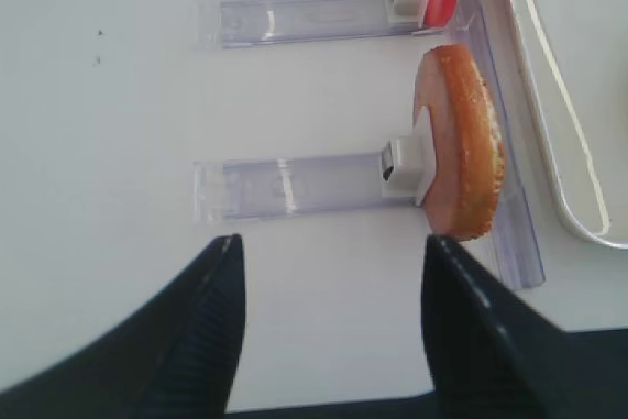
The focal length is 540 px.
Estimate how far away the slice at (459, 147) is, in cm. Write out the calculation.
Actual size ≈ 8.6 cm
Edges: (448, 45), (470, 237)
Size in pixels = √((470 − 448)² + (237 − 45)²) = 193 px
Distance = focal length × actual size ÷ size in pixels = 540 × 8.6 ÷ 193 = 24.1 cm
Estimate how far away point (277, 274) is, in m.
0.290
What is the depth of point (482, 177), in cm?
21.7
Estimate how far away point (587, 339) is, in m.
0.281
